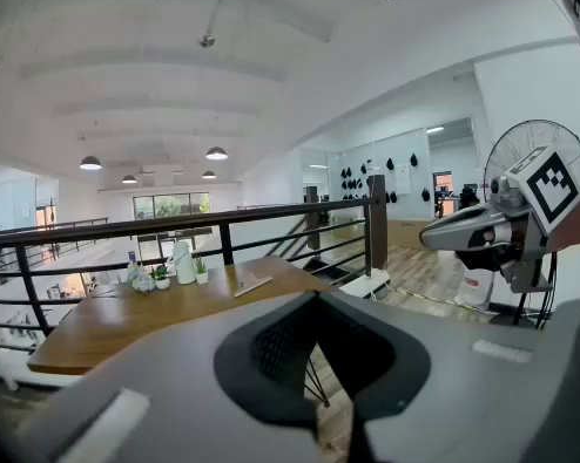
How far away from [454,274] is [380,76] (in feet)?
8.433

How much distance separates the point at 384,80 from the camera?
1.328 meters

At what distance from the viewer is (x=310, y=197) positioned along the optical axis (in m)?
2.994

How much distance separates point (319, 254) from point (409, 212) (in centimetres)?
211.0

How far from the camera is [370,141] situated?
3.630 metres

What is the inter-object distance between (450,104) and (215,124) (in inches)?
215.01

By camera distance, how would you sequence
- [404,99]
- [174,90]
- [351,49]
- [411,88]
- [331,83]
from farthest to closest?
[174,90]
[404,99]
[331,83]
[351,49]
[411,88]

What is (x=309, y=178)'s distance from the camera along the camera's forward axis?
14.254ft

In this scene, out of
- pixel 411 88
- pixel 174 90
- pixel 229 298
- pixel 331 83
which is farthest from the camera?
pixel 174 90

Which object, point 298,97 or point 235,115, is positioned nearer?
point 298,97

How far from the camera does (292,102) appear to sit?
2824 mm

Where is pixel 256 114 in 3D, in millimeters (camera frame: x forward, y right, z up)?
(4011, -946, 2991)

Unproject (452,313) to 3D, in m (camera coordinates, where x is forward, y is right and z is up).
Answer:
(1.123, 1.379, -0.778)

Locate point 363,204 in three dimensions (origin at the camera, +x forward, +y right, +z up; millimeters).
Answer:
(1719, 757, 273)

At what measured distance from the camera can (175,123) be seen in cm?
371.8

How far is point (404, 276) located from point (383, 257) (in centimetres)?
41.0

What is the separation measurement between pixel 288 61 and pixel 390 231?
392.2 cm

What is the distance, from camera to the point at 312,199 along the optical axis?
3010 mm

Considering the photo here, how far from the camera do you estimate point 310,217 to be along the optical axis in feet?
10.069

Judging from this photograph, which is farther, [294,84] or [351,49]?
[294,84]

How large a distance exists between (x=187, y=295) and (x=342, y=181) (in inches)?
188.67

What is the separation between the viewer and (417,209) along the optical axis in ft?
9.960
